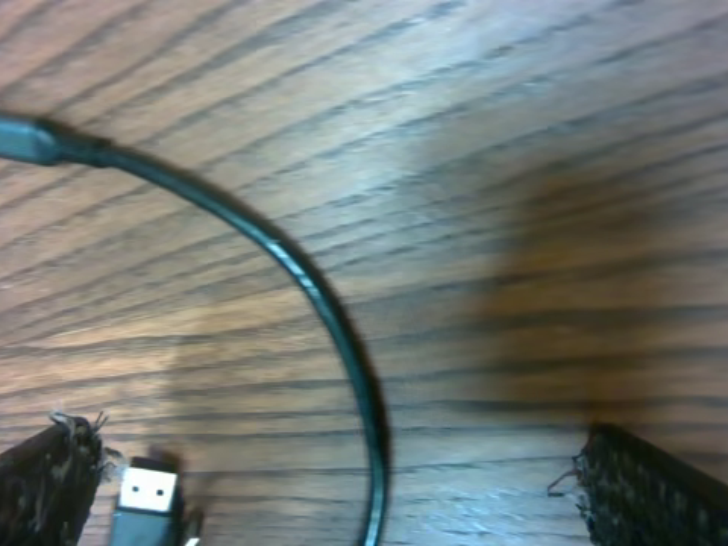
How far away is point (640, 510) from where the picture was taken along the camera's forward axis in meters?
0.080

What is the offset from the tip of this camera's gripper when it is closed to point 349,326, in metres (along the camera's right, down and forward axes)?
(0.000, -0.023, 0.010)

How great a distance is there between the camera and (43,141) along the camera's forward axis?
0.111 metres

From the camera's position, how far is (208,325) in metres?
0.114

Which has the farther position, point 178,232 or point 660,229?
point 178,232

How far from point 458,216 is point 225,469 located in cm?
8.4

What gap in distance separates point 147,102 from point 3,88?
0.136ft

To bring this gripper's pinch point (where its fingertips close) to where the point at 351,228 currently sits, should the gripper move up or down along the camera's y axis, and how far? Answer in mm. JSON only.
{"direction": "up", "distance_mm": 44}

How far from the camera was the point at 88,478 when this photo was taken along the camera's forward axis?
92mm

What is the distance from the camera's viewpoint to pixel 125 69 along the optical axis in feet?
0.349

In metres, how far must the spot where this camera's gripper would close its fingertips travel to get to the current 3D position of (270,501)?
0.038

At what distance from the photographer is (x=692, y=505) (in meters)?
0.069

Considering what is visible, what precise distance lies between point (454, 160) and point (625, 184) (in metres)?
0.030

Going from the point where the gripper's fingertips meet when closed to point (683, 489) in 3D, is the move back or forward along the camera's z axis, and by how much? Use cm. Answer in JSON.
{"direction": "back", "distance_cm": 2.4}

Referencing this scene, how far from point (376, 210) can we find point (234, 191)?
0.104 feet

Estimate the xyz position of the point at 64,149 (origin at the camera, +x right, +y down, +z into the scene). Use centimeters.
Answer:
(-7.0, -2.9, 11.1)

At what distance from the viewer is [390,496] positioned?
11.1 cm

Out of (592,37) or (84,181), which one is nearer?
(592,37)

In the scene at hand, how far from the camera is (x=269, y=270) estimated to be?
107 mm

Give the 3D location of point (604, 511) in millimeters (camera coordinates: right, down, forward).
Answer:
(44, 44, 91)

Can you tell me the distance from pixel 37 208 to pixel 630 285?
5.30 inches

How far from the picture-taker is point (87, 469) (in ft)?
0.301

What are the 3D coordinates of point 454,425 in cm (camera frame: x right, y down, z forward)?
(1.9, 3.2, 10.4)

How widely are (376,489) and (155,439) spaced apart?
59mm
